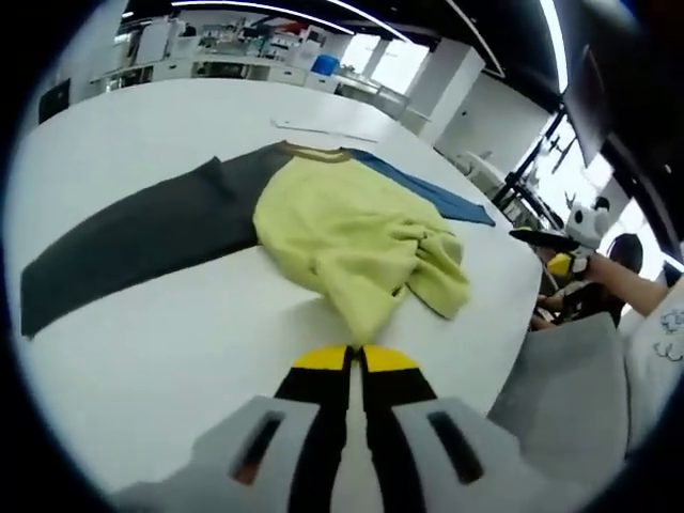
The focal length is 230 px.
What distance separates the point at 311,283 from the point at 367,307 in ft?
0.237

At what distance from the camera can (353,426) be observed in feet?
0.413

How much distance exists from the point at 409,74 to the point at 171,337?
6.096 metres

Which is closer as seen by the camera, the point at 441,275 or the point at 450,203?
the point at 441,275

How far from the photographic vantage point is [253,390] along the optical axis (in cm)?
11.9

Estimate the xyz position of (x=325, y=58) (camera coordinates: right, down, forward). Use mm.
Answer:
(-303, -2180, 1854)

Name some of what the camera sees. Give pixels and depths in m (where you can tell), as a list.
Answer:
- blue sleeve (433, 195): 0.465 m
- flat white sheet (321, 130): 0.469 m
- white table (160, 353)
- panda toy (586, 224)
- dark grey sleeve (128, 241)

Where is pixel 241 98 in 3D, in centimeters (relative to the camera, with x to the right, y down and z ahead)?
(-31.3, -42.7, 47.2)

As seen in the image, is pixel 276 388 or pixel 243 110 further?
pixel 243 110

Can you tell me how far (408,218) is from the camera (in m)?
0.269

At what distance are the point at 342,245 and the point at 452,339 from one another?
0.523 feet

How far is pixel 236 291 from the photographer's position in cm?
16.2

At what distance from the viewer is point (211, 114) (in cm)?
34.8

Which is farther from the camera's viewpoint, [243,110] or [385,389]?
[243,110]

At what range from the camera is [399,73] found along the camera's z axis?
4.311 metres

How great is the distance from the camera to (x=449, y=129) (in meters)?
4.398

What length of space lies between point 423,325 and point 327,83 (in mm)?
2618

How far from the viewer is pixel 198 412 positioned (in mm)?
90
